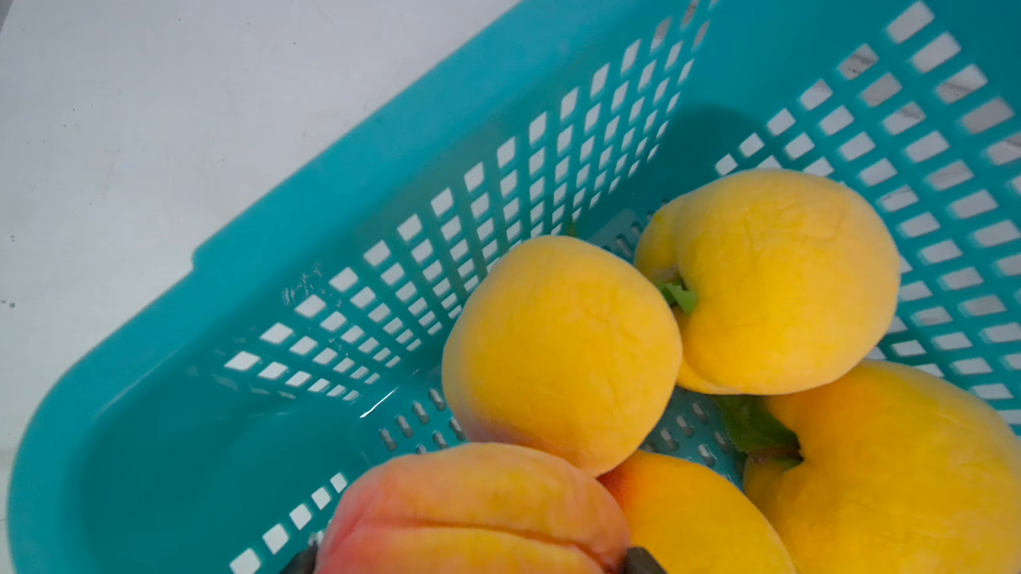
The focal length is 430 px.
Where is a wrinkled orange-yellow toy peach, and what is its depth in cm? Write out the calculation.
Pixel: (561, 349)
Edges: (462, 312), (668, 399)
Span in pixels = sqrt((668 - 462)^2 + (399 - 312)^2) = 224 px
Actual span: about 6.3 cm
Depth = focal length * actual span / span in pixels = 430 * 6.3 / 224 = 12.1 cm
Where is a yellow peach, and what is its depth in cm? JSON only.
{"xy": [779, 248], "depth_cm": 12.4}
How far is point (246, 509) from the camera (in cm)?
12.8
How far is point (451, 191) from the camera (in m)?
0.11
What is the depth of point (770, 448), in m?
0.16
